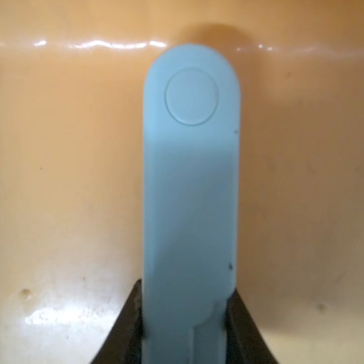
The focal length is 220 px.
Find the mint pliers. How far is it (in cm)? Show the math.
Position in the image: (191, 176)
Endpoints: (143, 203), (237, 204)
Size in pixels = √((237 − 143)² + (204 − 203)²) = 94 px
Physical size ≈ 2.9 cm
Distance = focal length × physical size ÷ size in pixels = 220 × 2.9 ÷ 94 = 6.8 cm
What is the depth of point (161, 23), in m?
0.081
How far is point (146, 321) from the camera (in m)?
0.069
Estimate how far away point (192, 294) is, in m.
0.068
